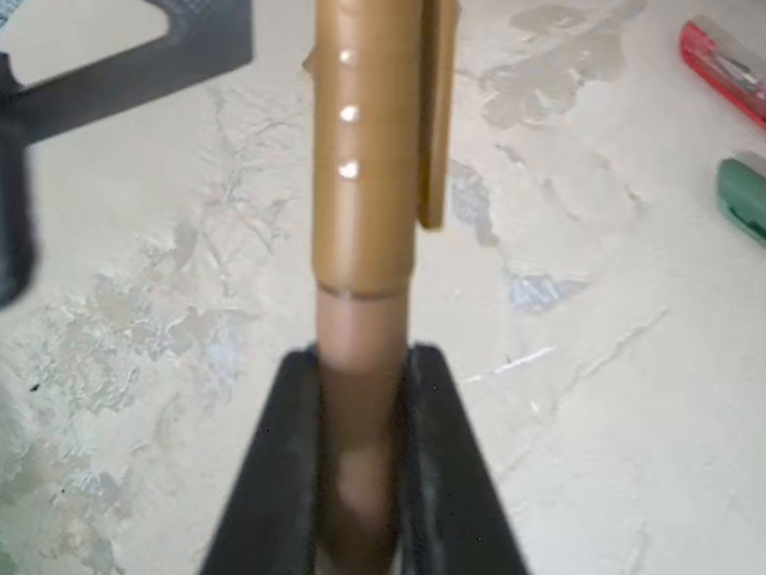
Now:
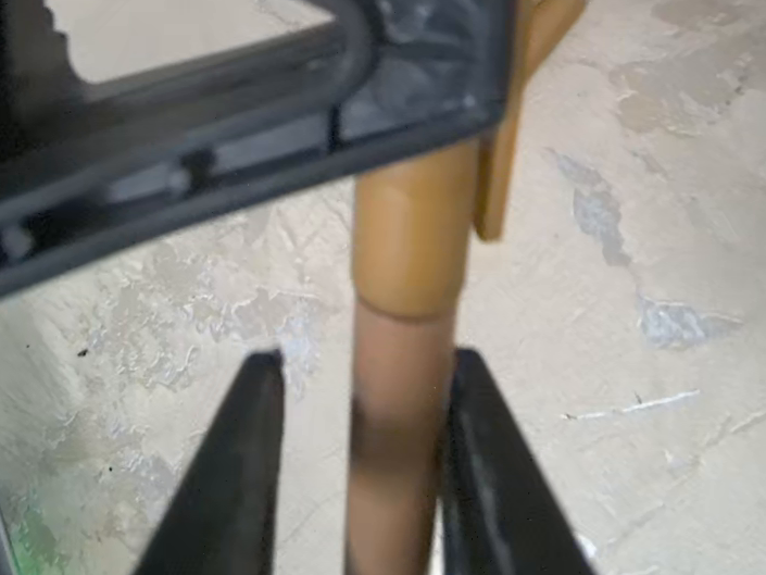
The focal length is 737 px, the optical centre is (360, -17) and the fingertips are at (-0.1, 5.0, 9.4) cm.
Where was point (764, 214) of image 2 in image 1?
[603, 186]
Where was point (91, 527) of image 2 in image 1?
[47, 547]
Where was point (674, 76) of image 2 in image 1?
[529, 76]
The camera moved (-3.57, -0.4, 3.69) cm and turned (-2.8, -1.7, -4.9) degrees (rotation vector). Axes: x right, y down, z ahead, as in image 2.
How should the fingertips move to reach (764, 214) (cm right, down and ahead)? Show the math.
Same point in image 1: (603, 186)
Lens distortion: small
Without the rotation = (603, 186) rotated by (2.8, 1.7, 4.9) degrees = (607, 170)
Parallax in x = 607 - 764 = -157 px
Pixels from centre = 607 - 360 = 247 px
Depth = (focal length × move right - pixels from centre × move ahead) / parallax = (737 × (-3.57) - 247 × 3.69) / (-157) = (-2631.09 - 911.43) / (-157) = -3542.52 / (-157) = 22.6 cm
Right of the camera ≈ 12.4 cm
Down from the camera ≈ 6.6 cm
From the fingertips = (right, down, depth) - fingertips = (12.4, 6.6, 22.6) - (-0.1, 5.0, 9.4) = (12.5, 1.6, 13.2) cm
Between the fingers? no
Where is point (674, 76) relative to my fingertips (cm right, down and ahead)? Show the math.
Same point in image 1: (529, 76)
Lens distortion: small
Without the rotation = (529, 76) rotated by (2.8, 1.7, 4.9) degrees = (544, 55)
Parallax in x = 544 - 674 = -130 px
Pixels from centre = 544 - 360 = 184 px
Depth = (focal length × move right - pixels from centre × move ahead) / parallax = (737 × (-3.57) - 184 × 3.69) / (-130) = (-2631.09 - 678.96) / (-130) = -3310.05 / (-130) = 25.5 cm
Right of the camera ≈ 10.9 cm
Down from the camera ≈ 3.0 cm
From the fingertips = (right, down, depth) - fingertips = (10.9, 3.0, 25.5) - (-0.1, 5.0, 9.4) = (11.0, -2.0, 16.1) cm
Between the fingers? no
